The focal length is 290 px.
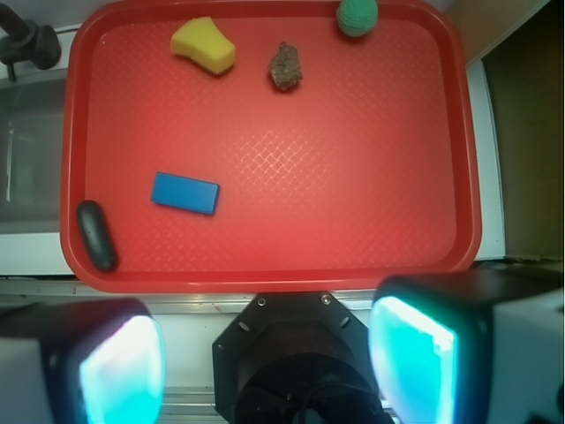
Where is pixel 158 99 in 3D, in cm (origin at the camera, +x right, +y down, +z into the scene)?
(-11.3, -12.0, 29.3)

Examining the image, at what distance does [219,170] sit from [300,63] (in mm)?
139

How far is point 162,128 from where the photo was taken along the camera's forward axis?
0.955 ft

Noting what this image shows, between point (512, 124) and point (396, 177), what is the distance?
0.436 feet

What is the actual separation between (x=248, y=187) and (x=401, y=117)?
6.76 inches

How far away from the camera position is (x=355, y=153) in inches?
11.39

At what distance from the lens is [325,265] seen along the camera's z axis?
0.284 m

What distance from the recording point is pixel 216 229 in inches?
11.21

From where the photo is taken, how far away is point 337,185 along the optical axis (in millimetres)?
287

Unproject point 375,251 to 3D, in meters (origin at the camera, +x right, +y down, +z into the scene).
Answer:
(0.105, 0.034, 0.283)

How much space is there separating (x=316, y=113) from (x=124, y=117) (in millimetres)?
196

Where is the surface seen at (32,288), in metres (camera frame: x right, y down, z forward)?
(-0.246, 0.075, 0.284)

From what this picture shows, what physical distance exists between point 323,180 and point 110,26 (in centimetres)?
27.9

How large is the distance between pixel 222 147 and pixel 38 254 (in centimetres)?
22.1

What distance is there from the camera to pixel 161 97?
0.293 metres

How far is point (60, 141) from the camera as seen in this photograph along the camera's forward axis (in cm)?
29.4

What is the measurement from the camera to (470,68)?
0.298 m

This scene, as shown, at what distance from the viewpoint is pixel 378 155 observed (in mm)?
289
